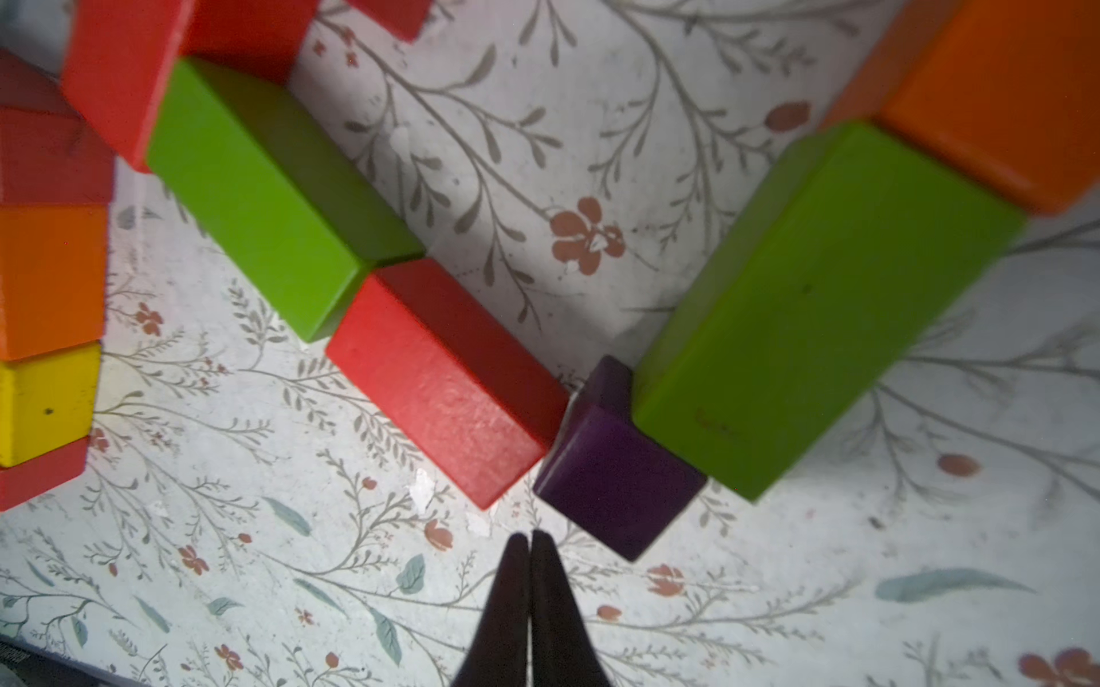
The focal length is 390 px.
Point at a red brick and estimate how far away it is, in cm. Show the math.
Location: (440, 380)
Edge pixels: (361, 288), (536, 462)
Span in the image = sqrt((536 - 361)^2 + (462 - 288)^2) = 247 px
True span ≈ 5.7 cm
Distance = focal length * true span / span in the image = 390 * 5.7 / 247 = 9.0 cm
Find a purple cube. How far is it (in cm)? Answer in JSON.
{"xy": [613, 482], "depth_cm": 8.8}
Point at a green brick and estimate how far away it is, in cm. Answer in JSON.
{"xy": [822, 309], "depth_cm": 6.6}
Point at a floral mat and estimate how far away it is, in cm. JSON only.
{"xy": [238, 564], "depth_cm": 18.8}
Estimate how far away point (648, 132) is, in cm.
9.1
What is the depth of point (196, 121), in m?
0.090
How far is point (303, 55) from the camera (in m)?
0.108
